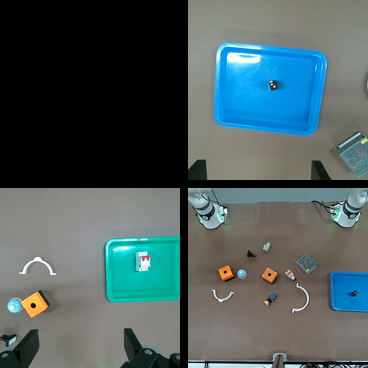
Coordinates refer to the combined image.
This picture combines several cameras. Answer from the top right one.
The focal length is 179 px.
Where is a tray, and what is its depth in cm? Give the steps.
Pixel: (232, 115)
Edges: (215, 82), (322, 94)
Size in pixels = sqrt((322 - 215)**2 + (94 - 82)**2) = 108 px
Physical size ~ 33.6 cm
Distance = focal length * physical size / size in pixels = 179 * 33.6 / 108 = 55.7 cm
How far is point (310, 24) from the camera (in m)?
0.537
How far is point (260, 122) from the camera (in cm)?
59.7
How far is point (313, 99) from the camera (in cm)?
56.9
